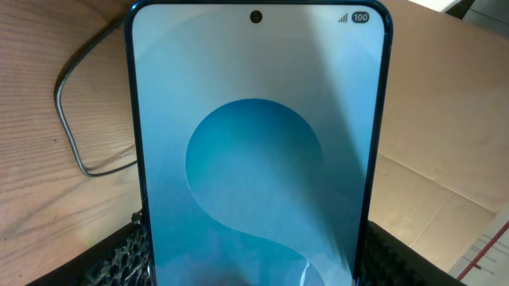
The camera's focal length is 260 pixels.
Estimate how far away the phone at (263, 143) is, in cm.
8.2
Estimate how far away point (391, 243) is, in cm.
7.7
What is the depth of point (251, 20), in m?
0.07
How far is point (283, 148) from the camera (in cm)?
8.2
